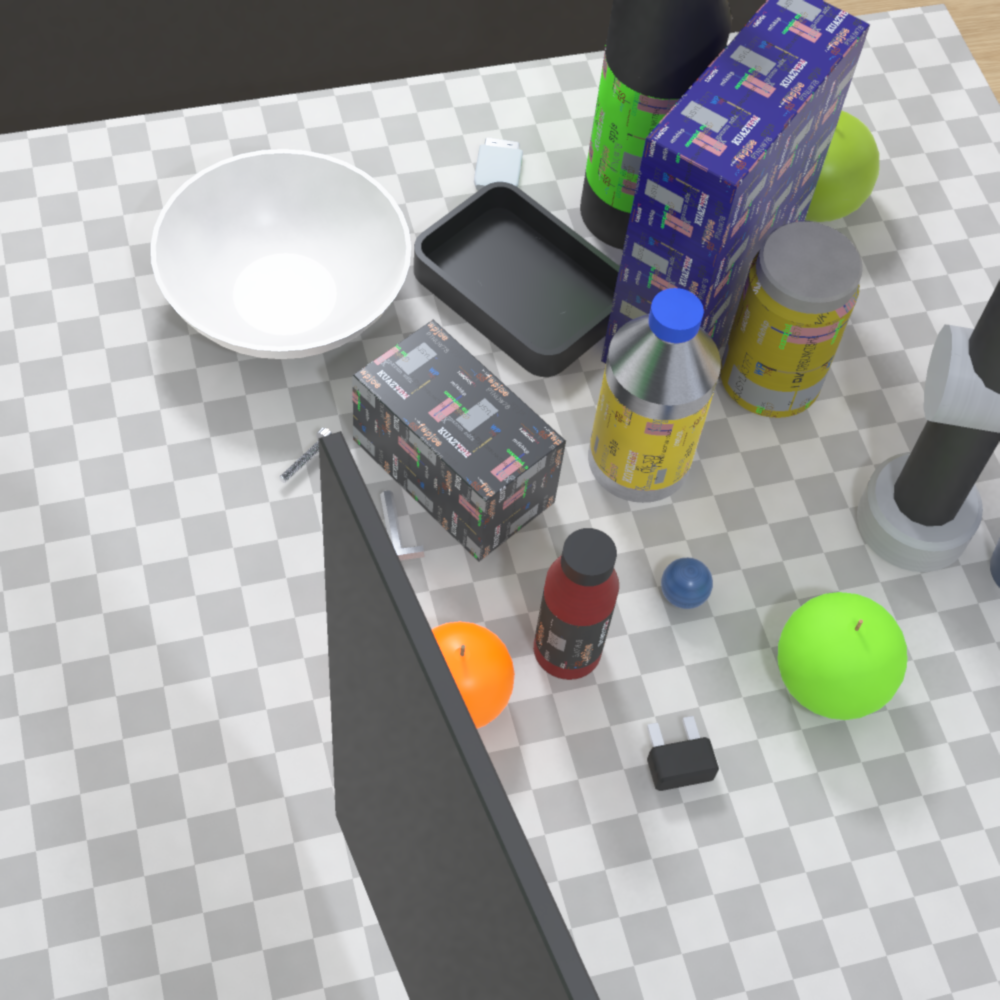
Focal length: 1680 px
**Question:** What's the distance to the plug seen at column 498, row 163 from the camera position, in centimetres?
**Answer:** 121.8 cm.

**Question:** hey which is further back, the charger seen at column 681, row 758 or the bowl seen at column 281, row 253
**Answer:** The bowl.

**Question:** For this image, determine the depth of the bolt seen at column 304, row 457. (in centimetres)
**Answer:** 107.4 cm.

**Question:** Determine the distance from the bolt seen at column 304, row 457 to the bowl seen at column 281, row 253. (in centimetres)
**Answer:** 17.2 cm.

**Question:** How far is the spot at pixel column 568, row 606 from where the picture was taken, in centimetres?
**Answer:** 94.2 cm.

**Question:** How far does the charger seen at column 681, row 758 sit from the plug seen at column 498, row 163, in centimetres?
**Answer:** 47.5 cm.

